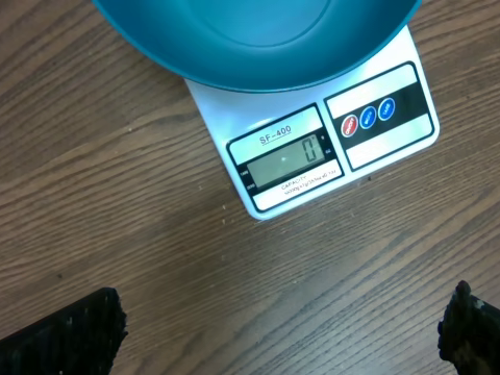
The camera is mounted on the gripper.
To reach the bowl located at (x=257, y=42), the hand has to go left.
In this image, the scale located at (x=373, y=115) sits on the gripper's right.
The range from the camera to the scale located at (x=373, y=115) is 23.5 cm.
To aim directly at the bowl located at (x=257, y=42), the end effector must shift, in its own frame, up.
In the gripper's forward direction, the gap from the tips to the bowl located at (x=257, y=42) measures 15.3 cm.
